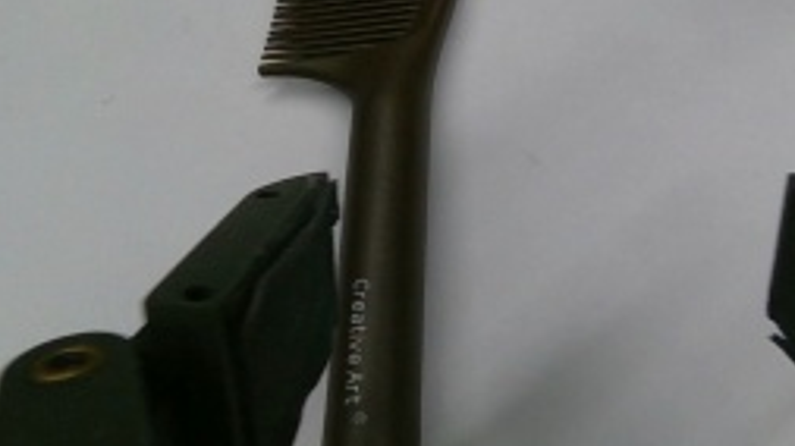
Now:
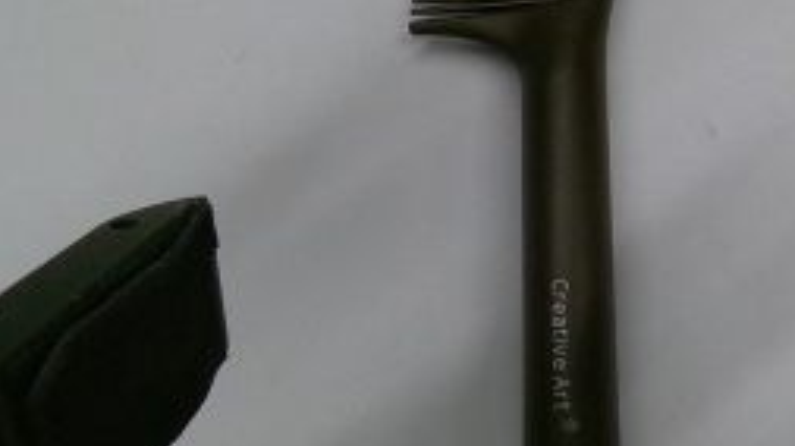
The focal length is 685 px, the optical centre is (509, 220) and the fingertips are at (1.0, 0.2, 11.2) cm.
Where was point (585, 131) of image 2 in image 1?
[403, 150]
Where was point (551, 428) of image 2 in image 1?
[344, 423]
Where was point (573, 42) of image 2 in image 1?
[399, 74]
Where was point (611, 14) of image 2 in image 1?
[442, 54]
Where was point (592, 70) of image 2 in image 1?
[416, 99]
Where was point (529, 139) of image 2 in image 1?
[351, 159]
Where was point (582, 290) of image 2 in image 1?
[388, 291]
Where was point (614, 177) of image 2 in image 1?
[439, 199]
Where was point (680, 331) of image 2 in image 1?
[496, 339]
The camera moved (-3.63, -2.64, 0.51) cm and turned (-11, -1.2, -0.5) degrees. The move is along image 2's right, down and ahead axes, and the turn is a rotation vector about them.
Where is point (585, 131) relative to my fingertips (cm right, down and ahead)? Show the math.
In image 1: (403, 150)
Lens distortion: small
Without the rotation = (403, 150) rotated by (11, 1.2, 0.5) degrees = (415, 12)
Shift in x = 415 - 585 = -170 px
Pixels from centre = 415 - 509 = -94 px
Depth = (focal length * move right - pixels from centre * move ahead) / shift = (685 * (-3.63) - (-94) * 0.51) / (-170) = (-2486.55 - (-47.94)) / (-170) = -2438.61 / (-170) = 14.3 cm
Right of the camera = (x - centre x) * depth / focal length = (585 - 509) * 14.3 / 685 = 1.6 cm
Down from the camera = (y - centre y) * depth / focal length = (131 - 220) * 14.3 / 685 = -1.9 cm
From the fingertips = (right, down, depth) - fingertips = (1.6, -1.9, 14.3) - (1.0, 0.2, 11.2) = (0.6, -2.1, 3.1) cm
Between the fingers? no
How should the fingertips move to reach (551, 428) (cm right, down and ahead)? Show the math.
In image 1: (344, 423)
Lens distortion: small
Without the rotation = (344, 423) rotated by (11, 1.2, 0.5) degrees = (364, 284)
Shift in x = 364 - 551 = -187 px
Pixels from centre = 364 - 509 = -145 px
Depth = (focal length * move right - pixels from centre * move ahead) / shift = (685 * (-3.63) - (-145) * 0.51) / (-187) = (-2486.55 - (-73.95)) / (-187) = -2412.6 / (-187) = 12.9 cm
Right of the camera = (x - centre x) * depth / focal length = (551 - 509) * 12.9 / 685 = 0.8 cm
Down from the camera = (y - centre y) * depth / focal length = (428 - 220) * 12.9 / 685 = 3.9 cm
From the fingertips = (right, down, depth) - fingertips = (0.8, 3.9, 12.9) - (1.0, 0.2, 11.2) = (-0.2, 3.7, 1.7) cm
Between the fingers? no
